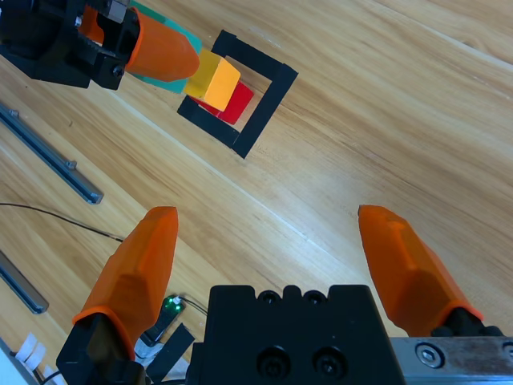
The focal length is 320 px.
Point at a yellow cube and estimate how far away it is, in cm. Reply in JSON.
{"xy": [212, 84], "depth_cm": 26.0}
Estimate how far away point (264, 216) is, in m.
0.330
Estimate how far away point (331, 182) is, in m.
0.306
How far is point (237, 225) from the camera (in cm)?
34.1
